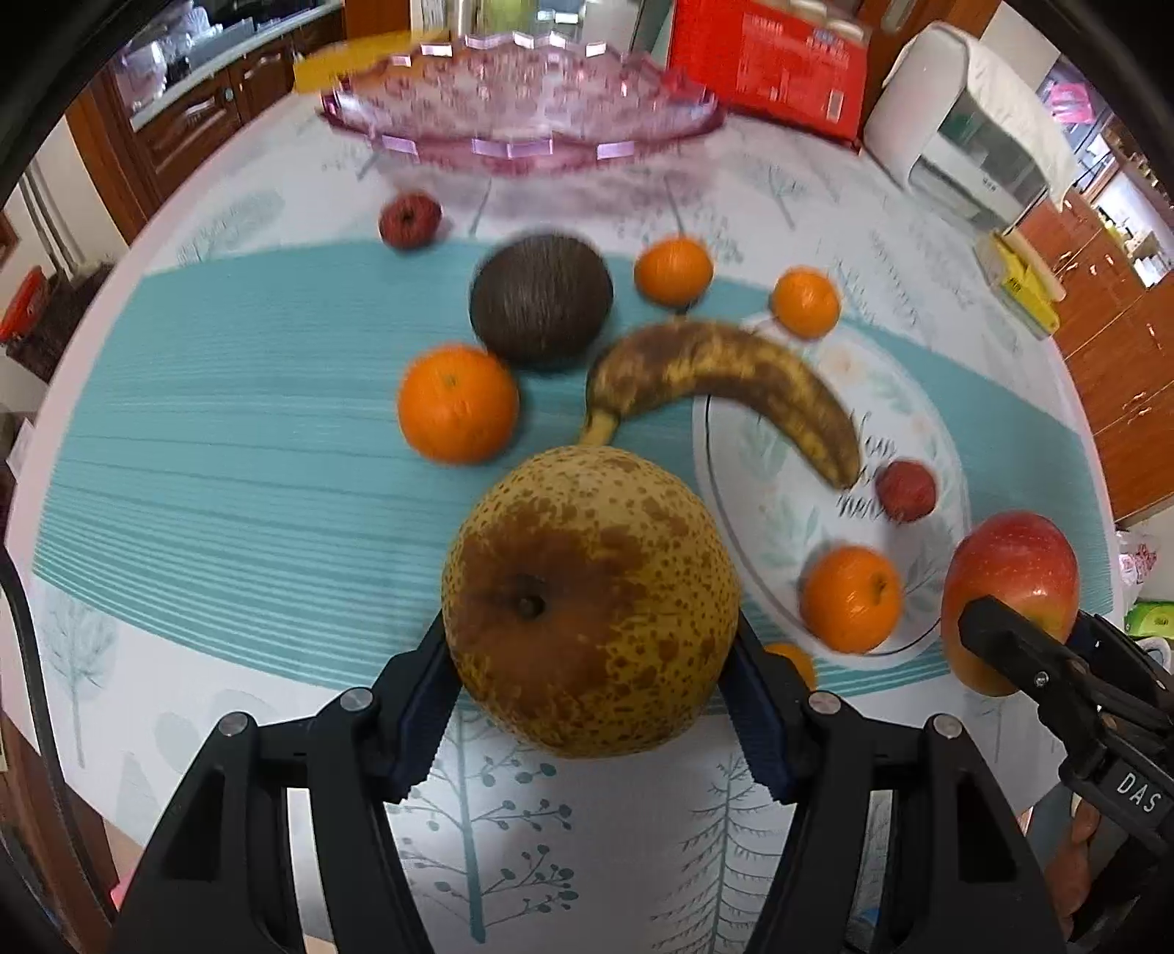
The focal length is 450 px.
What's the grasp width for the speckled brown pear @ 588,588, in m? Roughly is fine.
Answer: roughly 0.06 m
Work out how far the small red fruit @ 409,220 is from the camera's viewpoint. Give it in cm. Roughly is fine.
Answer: roughly 19 cm
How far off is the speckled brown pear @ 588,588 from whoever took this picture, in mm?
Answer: roughly 76 mm
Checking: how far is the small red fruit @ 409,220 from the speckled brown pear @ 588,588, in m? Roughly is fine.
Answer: roughly 0.22 m
